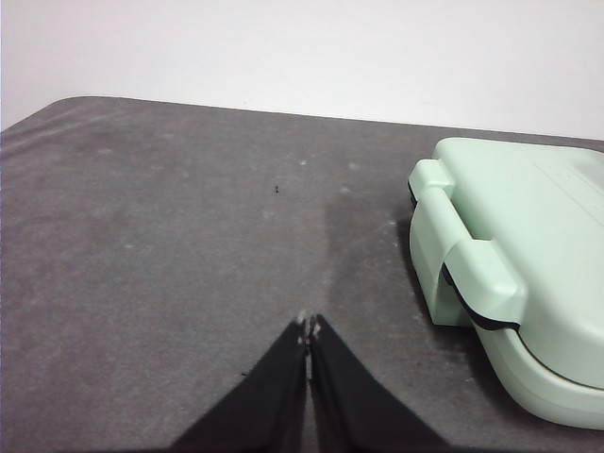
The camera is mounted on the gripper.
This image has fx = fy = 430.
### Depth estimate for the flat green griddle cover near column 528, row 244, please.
24.2 centimetres

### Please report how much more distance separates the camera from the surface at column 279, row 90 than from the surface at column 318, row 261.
32.5 centimetres

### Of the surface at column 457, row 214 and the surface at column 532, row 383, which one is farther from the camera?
The surface at column 457, row 214

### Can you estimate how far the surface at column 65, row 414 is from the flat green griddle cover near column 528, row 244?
26.6 centimetres

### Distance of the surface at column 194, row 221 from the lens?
39.6 centimetres

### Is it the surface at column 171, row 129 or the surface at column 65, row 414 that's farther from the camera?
The surface at column 171, row 129

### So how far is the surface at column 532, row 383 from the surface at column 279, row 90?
57.6 centimetres

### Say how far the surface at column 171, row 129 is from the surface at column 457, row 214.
43.4 centimetres

